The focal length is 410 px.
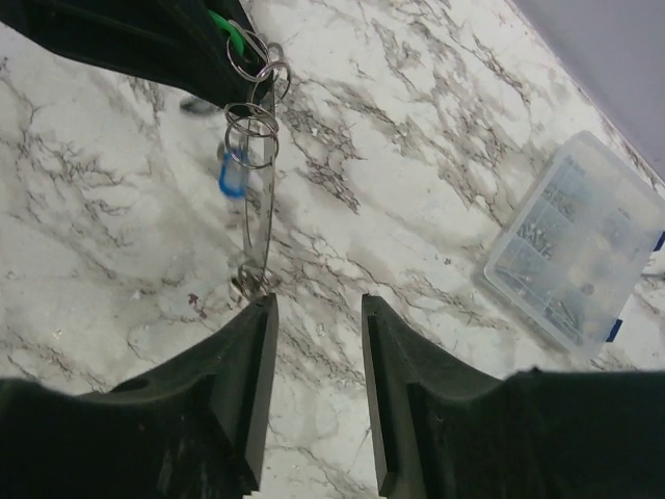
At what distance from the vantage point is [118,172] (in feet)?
1.171

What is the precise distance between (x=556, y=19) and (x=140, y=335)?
1.851 ft

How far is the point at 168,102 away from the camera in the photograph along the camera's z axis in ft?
1.238

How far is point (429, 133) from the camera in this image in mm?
432

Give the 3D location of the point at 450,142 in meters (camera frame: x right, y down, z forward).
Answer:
(0.123, -0.117, 0.435)

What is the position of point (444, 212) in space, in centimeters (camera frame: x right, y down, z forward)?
(11.1, -4.1, 41.8)

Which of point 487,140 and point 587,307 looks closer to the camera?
point 587,307

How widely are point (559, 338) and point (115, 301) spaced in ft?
1.317

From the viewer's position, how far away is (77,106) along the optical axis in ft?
1.178

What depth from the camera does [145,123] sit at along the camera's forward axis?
0.370m

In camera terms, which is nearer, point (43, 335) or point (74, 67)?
point (43, 335)

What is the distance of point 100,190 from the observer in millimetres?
351

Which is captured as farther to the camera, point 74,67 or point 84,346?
point 74,67

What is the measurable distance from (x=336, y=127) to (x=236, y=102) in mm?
260

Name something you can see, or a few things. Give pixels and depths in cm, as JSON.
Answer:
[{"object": "blue-headed key", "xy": [234, 176], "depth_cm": 37.6}]

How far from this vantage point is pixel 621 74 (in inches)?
18.12

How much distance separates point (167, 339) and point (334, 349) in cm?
14.4

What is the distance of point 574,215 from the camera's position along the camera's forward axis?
0.421 meters
